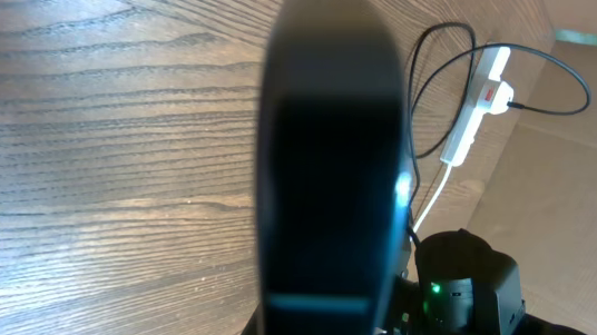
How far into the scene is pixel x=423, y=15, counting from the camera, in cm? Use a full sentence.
Seen from the camera, pixel x=423, y=15 lies at a depth of 41.5 cm.
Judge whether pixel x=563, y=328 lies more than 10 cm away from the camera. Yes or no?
yes
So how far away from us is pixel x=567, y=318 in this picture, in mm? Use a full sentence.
From where the picture was taken, pixel x=567, y=318 is about 881 mm away.
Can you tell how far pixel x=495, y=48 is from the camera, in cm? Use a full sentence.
Pixel x=495, y=48 lies at roughly 57.8 cm from the camera.
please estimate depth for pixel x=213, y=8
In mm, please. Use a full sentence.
From the viewpoint of this photo, pixel x=213, y=8 is 231 mm away.
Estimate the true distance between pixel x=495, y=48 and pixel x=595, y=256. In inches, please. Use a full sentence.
The actual distance between pixel x=495, y=48 and pixel x=595, y=256 is close to 24.3 in.
